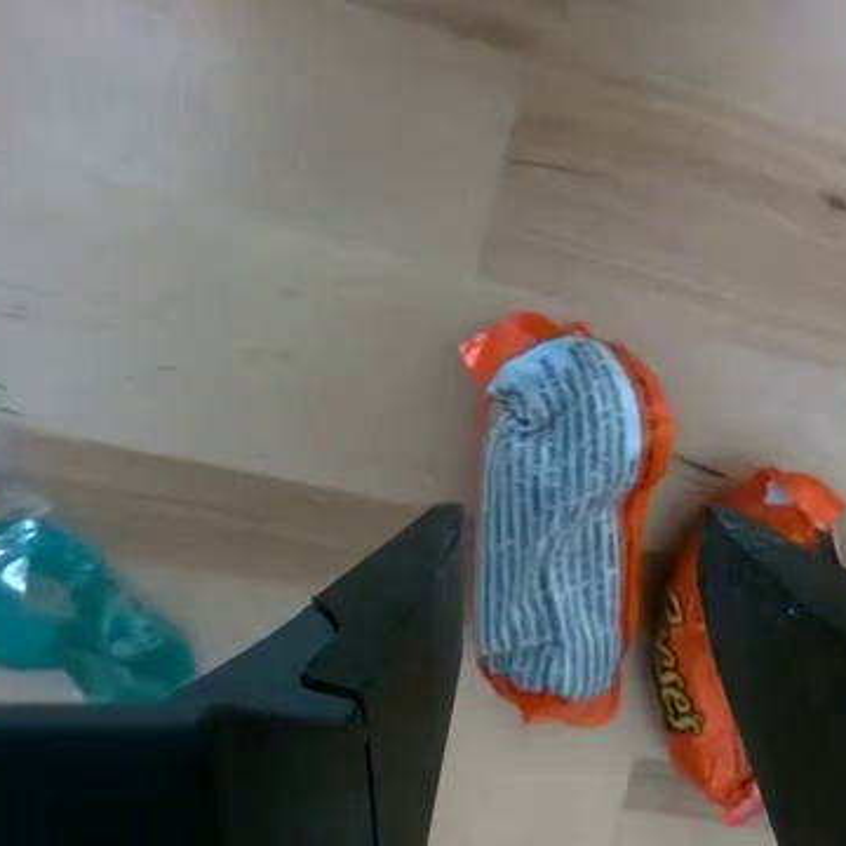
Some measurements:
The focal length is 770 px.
(1) Check this for me: is the orange packet wider than 70 mm? True or false?
Solution: false
(2) From the camera's view, to reach the teal-wrapped sweet, which way must the orange packet travel horizontally?
Solution: left
